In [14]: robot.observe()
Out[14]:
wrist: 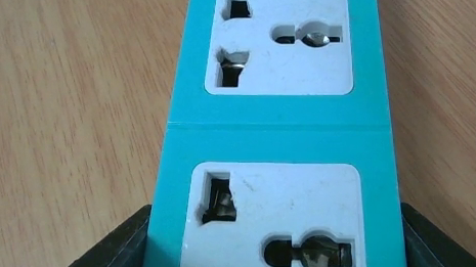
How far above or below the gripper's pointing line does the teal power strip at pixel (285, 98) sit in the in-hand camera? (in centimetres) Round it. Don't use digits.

up three centimetres

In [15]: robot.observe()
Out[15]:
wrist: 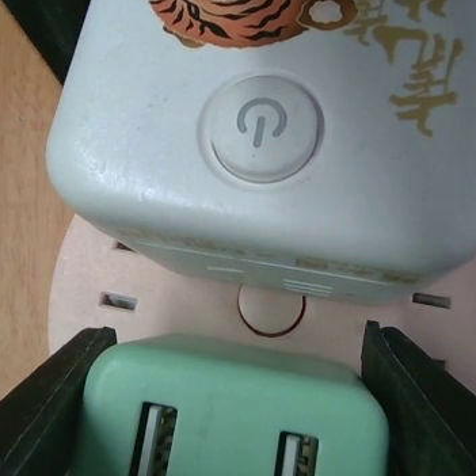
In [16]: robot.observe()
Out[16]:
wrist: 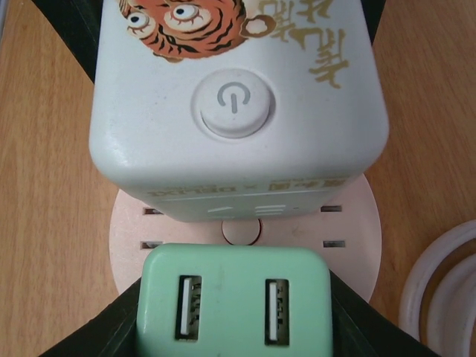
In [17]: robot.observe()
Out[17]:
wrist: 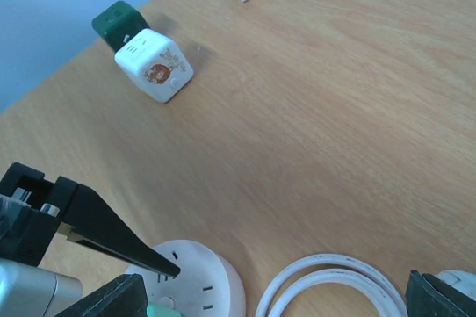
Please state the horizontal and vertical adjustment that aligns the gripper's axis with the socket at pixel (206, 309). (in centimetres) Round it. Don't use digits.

left five centimetres, down eleven centimetres

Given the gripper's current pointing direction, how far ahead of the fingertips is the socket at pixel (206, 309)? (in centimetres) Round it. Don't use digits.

ten centimetres

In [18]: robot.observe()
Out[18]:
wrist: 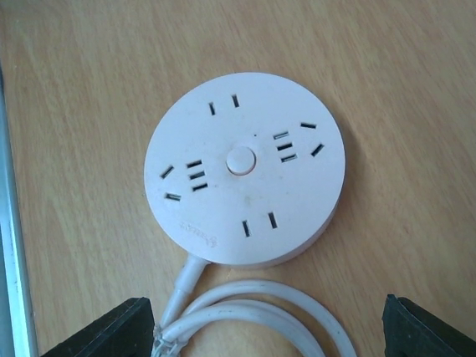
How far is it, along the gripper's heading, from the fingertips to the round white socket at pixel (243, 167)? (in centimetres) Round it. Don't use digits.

eight centimetres

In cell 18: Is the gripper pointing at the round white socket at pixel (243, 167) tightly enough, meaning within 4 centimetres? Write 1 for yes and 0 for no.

1

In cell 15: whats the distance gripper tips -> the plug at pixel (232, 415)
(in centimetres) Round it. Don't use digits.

three centimetres

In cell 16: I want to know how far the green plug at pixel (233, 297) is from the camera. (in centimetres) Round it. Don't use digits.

six centimetres

